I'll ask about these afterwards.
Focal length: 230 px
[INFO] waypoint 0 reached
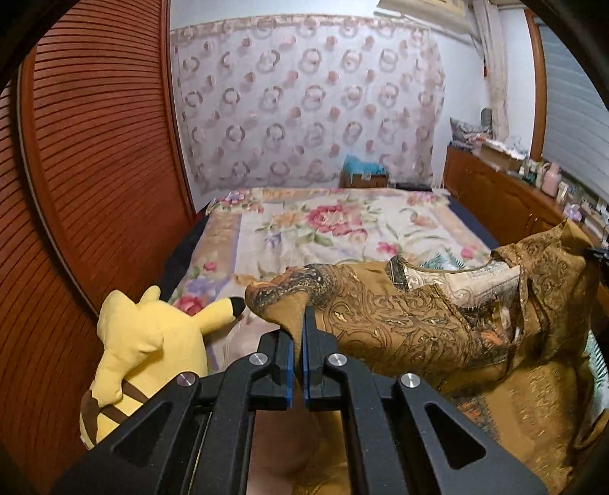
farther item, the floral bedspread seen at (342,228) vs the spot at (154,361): The floral bedspread seen at (342,228).
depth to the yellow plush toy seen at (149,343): 31.9cm.
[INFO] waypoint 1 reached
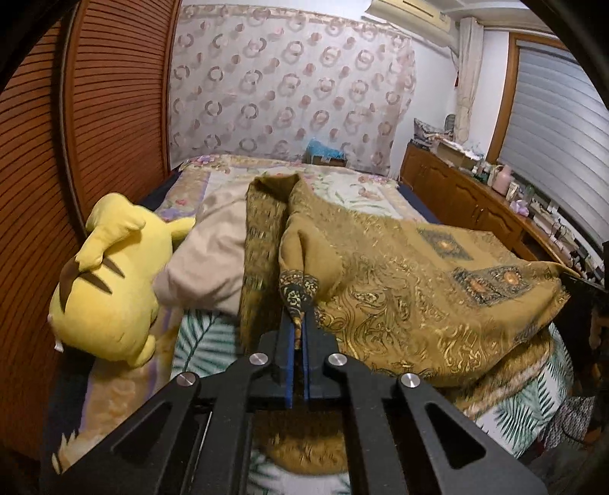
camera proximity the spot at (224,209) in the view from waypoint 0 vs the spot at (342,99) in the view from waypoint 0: The spot at (224,209) in the view from waypoint 0.
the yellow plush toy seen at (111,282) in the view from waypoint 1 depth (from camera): 34.1cm.
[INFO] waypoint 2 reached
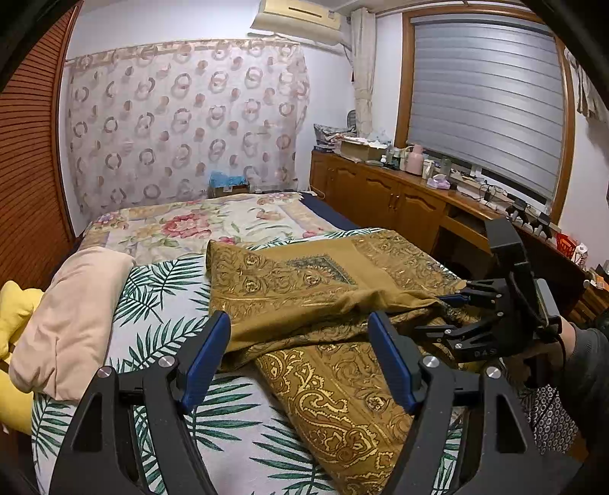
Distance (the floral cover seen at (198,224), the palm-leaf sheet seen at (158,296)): 95.8cm.
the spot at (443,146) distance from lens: 149.8cm.
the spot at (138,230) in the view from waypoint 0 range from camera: 66.0cm.
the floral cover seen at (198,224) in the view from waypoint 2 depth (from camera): 113.9cm.
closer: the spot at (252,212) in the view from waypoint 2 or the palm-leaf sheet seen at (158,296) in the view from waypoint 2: The palm-leaf sheet seen at (158,296) in the view from waypoint 2.
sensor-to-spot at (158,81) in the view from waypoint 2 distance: 128.7cm.
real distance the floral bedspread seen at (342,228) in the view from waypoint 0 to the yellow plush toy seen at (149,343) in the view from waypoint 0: 86.9cm.
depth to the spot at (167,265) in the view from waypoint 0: 76.2cm.
